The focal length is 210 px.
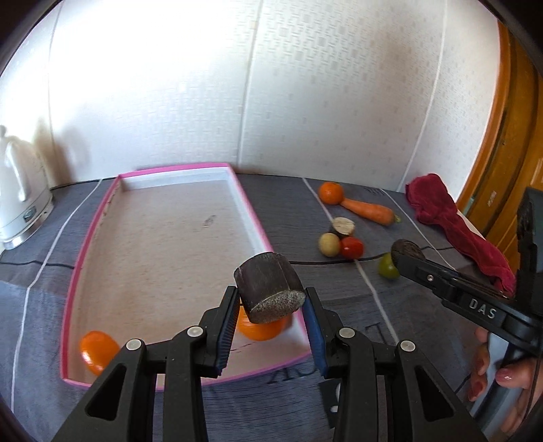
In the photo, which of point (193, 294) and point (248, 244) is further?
point (248, 244)

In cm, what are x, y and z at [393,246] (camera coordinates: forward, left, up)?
(17.8, -11.9, -0.9)

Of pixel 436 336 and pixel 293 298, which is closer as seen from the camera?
pixel 293 298

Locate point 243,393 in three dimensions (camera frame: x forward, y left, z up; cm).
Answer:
(11.7, 1.9, -11.0)

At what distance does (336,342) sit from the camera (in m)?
0.073

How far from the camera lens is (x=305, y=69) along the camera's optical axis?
247 mm

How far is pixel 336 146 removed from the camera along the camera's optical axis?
0.350 m

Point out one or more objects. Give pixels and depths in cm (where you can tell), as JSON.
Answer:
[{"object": "green fruit", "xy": [388, 268], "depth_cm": 20.8}, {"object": "red towel", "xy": [454, 224]}, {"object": "grey tablecloth", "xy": [362, 309], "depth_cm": 18.6}, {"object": "big pink-rimmed tray", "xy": [252, 217], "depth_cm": 22.1}, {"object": "dark cut chunk", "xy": [268, 289], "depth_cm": 9.9}, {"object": "carrot", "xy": [368, 210], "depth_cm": 30.3}]

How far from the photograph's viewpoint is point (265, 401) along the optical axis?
11.4cm

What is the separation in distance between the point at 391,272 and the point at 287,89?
0.300m

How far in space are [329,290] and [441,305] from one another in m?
0.170

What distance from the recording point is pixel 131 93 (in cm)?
21.3

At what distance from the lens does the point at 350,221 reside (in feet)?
0.832

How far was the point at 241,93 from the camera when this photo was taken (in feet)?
0.861

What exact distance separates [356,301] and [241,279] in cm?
13.8

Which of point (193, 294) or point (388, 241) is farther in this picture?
point (388, 241)

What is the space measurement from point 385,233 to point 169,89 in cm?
40.2

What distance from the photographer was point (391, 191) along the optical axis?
44.4 cm
